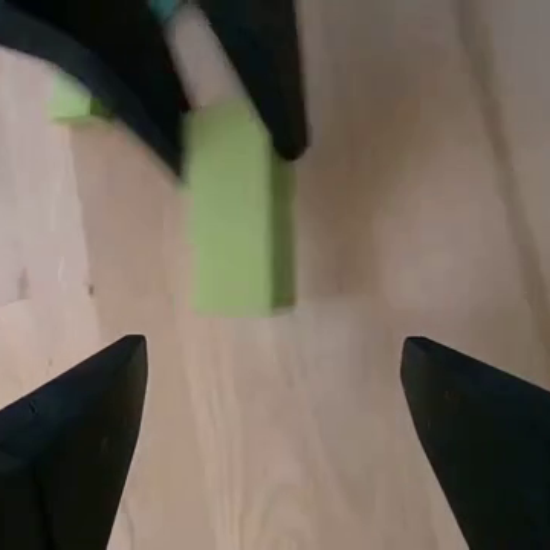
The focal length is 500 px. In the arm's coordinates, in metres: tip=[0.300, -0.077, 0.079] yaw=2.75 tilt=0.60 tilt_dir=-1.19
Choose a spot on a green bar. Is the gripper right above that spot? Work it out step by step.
Green bar: pixel (237, 210)
Going straight down, the gripper lands at: (356, 343)
Error right in the image ≈ -0.023 m
Error up in the image ≈ 0.043 m
Image right, in the arm's axes = (cos(yaw), sin(yaw)) = (cos(2.75), sin(2.75)) = (-0.924, 0.382)
Image up, in the arm's axes = (-sin(yaw), cos(yaw)) = (-0.382, -0.924)
Move = error right × image right + error up × image up = -0.023 × (-0.924, 0.382) + 0.043 × (-0.382, -0.924) = (0.005, -0.049) m
Target = tip + move = (0.300, -0.077) + (0.005, -0.049) = (0.305, -0.126) m
Distance to move = √(0.005² + (-0.049)²) = 0.049 m
Lined up (within 0.02 m)? 0.049 ≥ 0.02, so no
